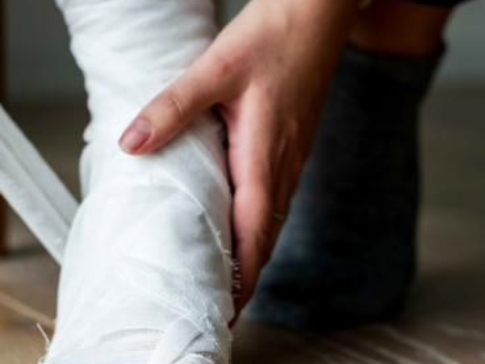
The camera's distance to the surface at (366, 97) is greater than its distance to the surface at (147, 32) by 0.112 m.
The gray sock is at a depth of 0.745 m.
Measured in 3D, the distance from the surface at (312, 36) to the gray sock located at (354, 201) is 0.157 m.
